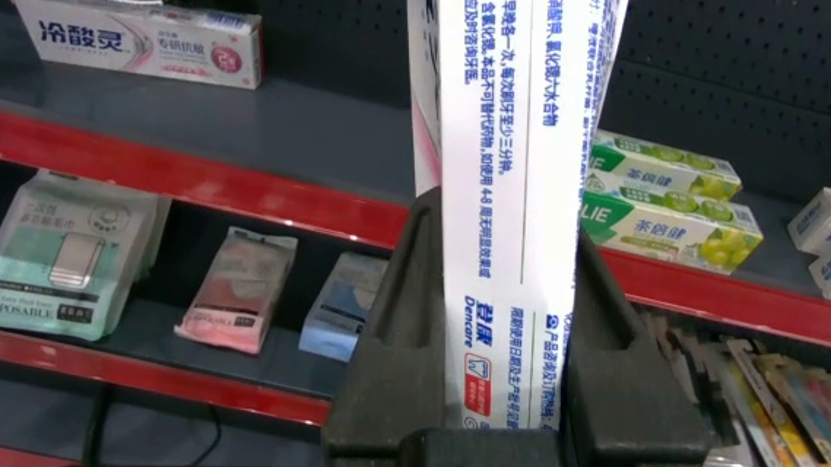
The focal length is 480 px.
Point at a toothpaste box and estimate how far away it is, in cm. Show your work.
Pixel: (152, 40)
Endpoints: (131, 72), (141, 4)
Span in pixels = sqrt((141 - 131)^2 + (72 - 4)^2) = 69 px
Physical span ≈ 6.5 cm
Distance = focal length * physical span / span in pixels = 480 * 6.5 / 69 = 45.2 cm
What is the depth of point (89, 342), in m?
0.696
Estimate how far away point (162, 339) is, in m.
0.715
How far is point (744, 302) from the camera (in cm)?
41.9
